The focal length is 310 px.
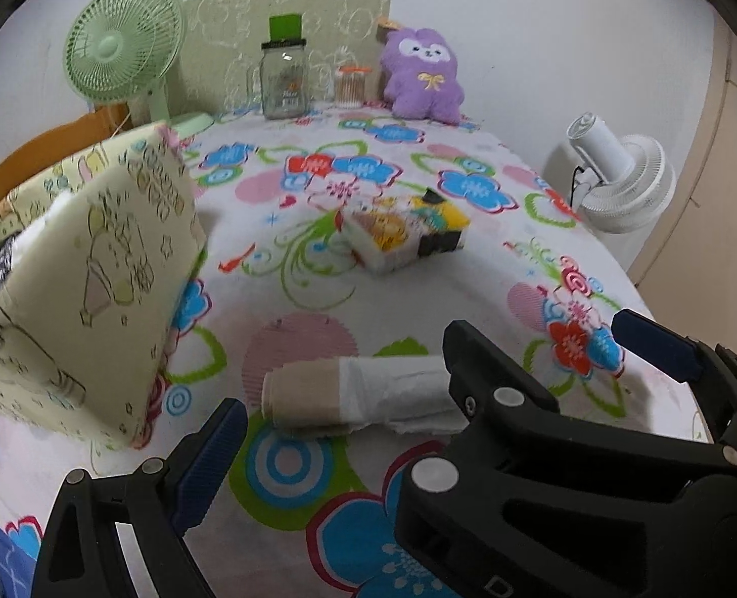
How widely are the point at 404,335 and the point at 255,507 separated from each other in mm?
110

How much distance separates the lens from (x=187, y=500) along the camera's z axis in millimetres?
59

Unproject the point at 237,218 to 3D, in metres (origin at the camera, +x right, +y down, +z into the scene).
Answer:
(-0.105, -0.066, 0.229)

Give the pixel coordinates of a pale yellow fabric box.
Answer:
(84, 286)

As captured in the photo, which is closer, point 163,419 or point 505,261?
point 163,419

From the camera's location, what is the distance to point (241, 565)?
8.0 centimetres

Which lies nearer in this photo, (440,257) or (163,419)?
(163,419)

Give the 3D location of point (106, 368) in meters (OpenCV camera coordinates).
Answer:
(-0.103, 0.026, 0.087)

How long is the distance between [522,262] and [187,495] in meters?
0.23

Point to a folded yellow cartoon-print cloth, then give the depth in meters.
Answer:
[405, 233], 0.181 meters

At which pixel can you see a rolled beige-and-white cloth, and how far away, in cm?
(357, 397), 12.3 cm

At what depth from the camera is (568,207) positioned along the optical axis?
11.32 inches

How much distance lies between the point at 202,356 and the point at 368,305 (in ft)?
0.31

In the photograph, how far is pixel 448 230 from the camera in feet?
0.63

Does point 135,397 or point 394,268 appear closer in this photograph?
point 135,397

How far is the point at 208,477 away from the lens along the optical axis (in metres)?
0.07

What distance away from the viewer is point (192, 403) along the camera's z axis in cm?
12.6

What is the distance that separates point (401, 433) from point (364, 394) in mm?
23

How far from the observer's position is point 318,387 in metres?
0.12

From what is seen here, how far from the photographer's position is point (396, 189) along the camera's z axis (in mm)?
267
